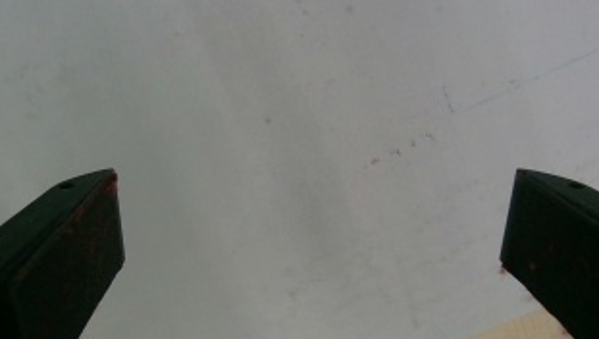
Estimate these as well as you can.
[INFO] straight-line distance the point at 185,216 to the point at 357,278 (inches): 4.3
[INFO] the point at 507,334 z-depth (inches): 10.8
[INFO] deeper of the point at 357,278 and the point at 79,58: point at 357,278
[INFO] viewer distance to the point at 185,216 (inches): 9.6
